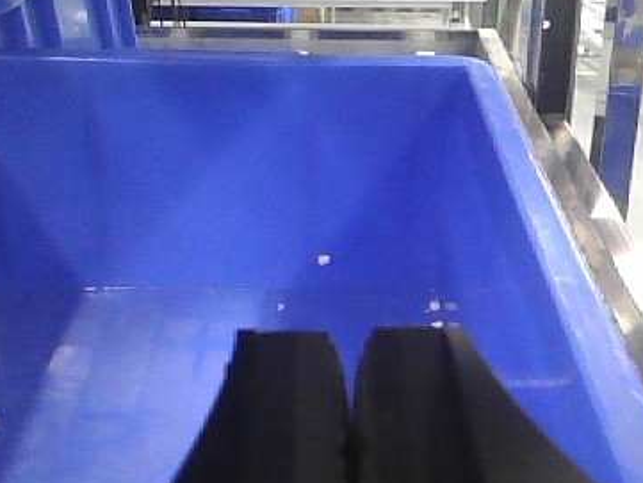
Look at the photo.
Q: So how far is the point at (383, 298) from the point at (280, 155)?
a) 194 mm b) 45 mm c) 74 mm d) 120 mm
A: d)
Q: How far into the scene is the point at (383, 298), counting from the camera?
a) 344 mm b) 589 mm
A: b)
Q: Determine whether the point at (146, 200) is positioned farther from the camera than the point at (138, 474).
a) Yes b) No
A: a)
